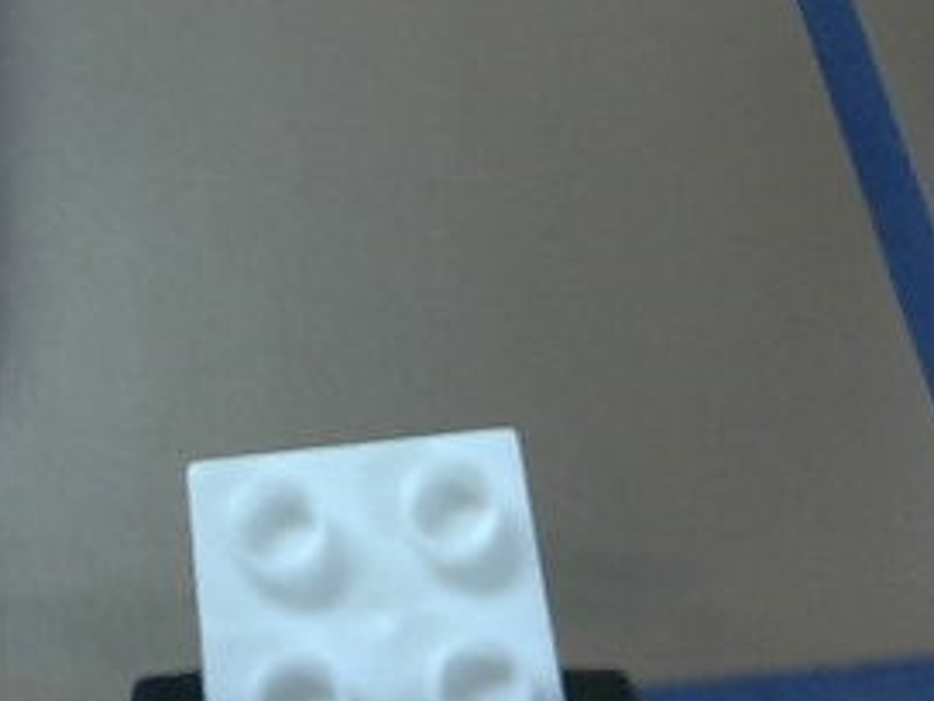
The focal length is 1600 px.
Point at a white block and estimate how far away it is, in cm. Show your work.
Pixel: (376, 630)
Edges: (205, 642), (543, 602)
Size in pixels = sqrt((543 - 205)^2 + (642 - 602)^2) = 340 px
Physical size ≈ 3.0 cm
Distance = focal length * physical size / size in pixels = 1600 * 3.0 / 340 = 14.1 cm
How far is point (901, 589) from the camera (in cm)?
24.3
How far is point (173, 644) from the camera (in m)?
0.249
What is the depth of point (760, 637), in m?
0.241
